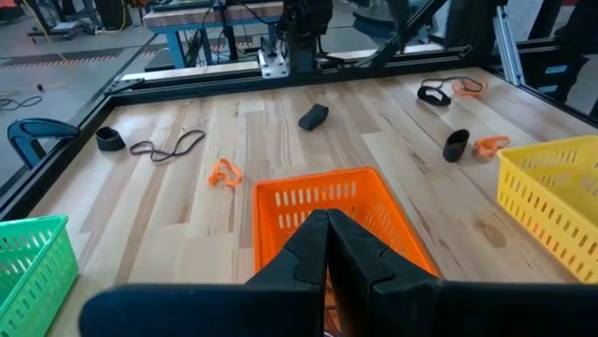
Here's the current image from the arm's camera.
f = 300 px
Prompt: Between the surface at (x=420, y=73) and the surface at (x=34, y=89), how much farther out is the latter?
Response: 2515 millimetres behind.

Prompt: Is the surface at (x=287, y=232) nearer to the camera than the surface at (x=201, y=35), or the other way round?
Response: It's the surface at (x=287, y=232).

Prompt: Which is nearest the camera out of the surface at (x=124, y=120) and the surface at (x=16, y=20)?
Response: The surface at (x=124, y=120) sits closer.

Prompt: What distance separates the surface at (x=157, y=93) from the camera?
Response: The depth is 564 millimetres.

